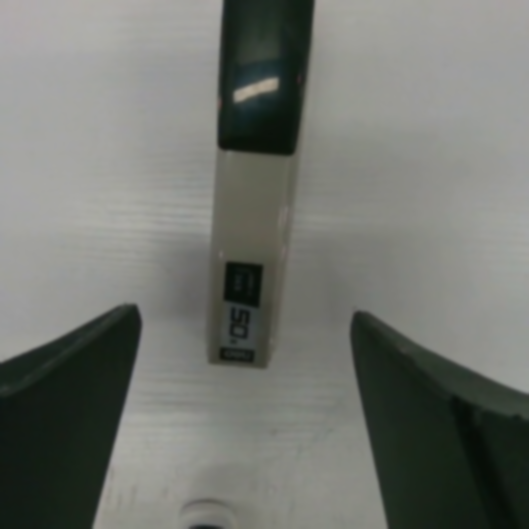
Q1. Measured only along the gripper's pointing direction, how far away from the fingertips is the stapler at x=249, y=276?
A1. I'd say 1.4 cm.

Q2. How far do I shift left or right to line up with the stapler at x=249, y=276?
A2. 0.2 cm right, approximately.

